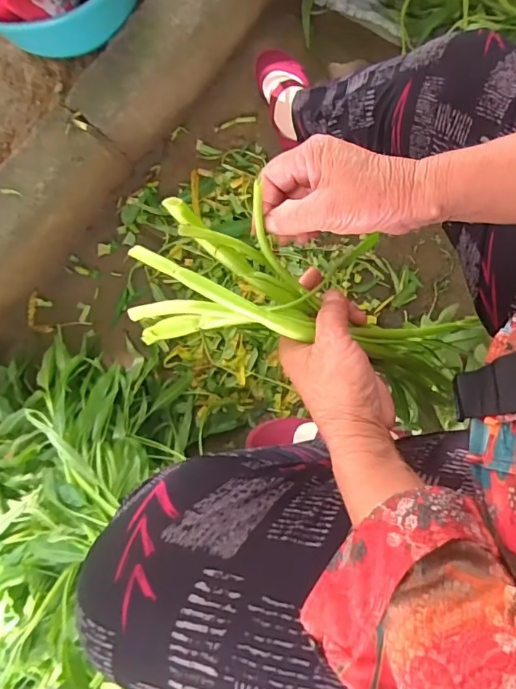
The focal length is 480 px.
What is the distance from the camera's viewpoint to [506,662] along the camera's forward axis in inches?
8.53

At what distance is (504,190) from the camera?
27.1cm

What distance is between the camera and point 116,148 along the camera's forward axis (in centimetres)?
73.9

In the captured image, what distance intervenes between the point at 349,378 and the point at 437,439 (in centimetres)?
11.6

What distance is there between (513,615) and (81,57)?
0.871 m

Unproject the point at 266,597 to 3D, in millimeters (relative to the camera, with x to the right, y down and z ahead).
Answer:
(7, 151, 314)

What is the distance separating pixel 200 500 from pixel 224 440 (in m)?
0.383

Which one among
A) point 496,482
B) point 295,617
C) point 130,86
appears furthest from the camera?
point 130,86

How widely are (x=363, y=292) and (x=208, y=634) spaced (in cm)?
53.3

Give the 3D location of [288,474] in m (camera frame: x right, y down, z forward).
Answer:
(0.026, 0.097, 0.385)

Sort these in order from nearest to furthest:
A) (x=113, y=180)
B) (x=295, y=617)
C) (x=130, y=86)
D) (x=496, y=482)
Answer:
(x=496, y=482) → (x=295, y=617) → (x=130, y=86) → (x=113, y=180)

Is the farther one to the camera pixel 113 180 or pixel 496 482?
pixel 113 180

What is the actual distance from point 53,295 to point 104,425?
258 mm

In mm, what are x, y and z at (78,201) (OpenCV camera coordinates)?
(-276, -227, 757)

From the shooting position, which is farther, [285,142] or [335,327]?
[285,142]

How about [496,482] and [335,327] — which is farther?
[335,327]

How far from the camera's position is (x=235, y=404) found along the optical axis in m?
0.748

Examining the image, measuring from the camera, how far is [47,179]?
0.697 metres

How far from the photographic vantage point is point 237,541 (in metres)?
0.336

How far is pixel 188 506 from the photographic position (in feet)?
1.193

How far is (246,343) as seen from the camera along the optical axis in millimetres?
758

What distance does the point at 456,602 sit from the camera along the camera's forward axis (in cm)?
23.6

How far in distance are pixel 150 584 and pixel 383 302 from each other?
1.709 feet
